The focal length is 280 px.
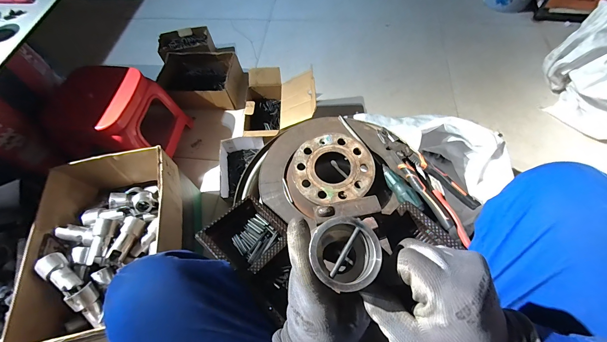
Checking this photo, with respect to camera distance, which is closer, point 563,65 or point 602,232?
point 602,232

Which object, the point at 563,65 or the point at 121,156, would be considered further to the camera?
the point at 563,65

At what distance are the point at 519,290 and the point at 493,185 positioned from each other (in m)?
0.47

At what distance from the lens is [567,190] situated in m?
0.34

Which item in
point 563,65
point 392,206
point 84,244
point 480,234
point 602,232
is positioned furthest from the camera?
point 563,65

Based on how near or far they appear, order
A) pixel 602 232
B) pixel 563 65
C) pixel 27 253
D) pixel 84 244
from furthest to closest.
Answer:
pixel 563 65 > pixel 84 244 > pixel 27 253 > pixel 602 232

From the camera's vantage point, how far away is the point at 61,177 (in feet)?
2.10

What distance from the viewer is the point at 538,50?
3.686 feet

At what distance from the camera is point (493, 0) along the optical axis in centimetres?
121.4

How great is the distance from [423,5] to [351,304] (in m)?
1.44

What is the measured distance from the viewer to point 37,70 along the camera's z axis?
0.72 metres

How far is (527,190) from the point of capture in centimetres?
36.0

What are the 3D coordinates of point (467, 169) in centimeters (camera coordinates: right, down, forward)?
(45.5, -0.4, 76.3)

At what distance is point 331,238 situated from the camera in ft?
0.73

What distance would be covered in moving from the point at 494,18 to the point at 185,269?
156.4cm

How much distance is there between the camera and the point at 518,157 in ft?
3.04

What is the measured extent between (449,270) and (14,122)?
94.7 centimetres

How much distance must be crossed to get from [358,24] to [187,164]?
954mm

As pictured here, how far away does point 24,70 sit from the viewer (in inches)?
26.52

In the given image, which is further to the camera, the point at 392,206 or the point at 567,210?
the point at 392,206

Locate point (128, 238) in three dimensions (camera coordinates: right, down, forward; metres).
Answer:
(-0.381, 0.146, 0.600)

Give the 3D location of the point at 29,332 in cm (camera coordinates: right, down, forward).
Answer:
(-50.7, 29.9, 51.1)

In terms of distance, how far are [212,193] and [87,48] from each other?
91.4 centimetres
